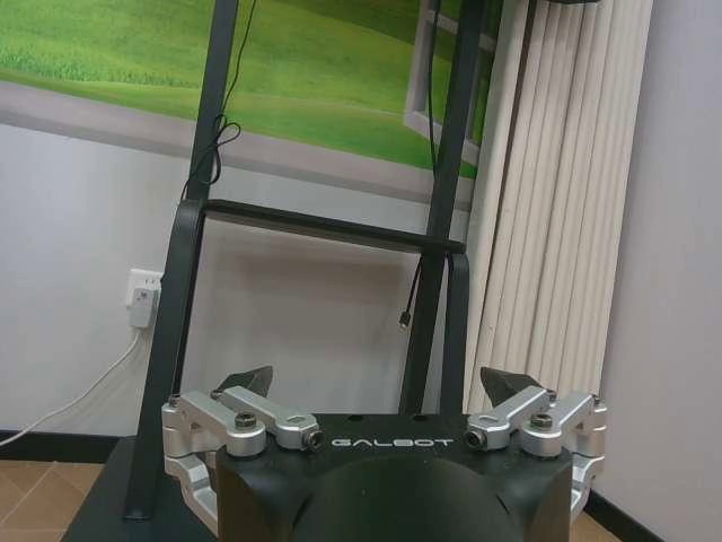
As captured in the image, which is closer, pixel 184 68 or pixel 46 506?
pixel 46 506

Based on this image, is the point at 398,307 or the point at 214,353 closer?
the point at 214,353

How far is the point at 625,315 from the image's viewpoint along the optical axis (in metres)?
1.076

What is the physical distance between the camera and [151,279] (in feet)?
3.205

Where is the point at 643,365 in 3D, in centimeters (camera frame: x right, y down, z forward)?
(67.0, 21.4, 101.5)

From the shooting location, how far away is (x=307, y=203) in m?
1.052

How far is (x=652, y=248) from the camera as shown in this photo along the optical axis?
1.027m

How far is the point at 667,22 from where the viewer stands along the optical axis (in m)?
1.060

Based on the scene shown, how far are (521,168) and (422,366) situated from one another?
1.664ft

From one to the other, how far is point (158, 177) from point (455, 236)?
0.721 metres

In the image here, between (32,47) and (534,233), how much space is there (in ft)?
3.763

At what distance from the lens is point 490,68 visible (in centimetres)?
112.6

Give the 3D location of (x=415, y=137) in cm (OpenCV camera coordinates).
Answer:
(15.2, -33.9, 110.1)

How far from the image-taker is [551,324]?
1042 mm

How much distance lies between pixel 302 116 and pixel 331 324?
0.499 metres

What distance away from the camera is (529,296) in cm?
102.7

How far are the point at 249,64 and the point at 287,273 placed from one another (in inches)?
19.08

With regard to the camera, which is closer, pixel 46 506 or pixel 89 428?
pixel 46 506

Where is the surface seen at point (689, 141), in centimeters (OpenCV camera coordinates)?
(74.4, -29.2, 97.2)

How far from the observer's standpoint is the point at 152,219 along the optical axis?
975mm

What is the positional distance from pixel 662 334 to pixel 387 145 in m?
0.766
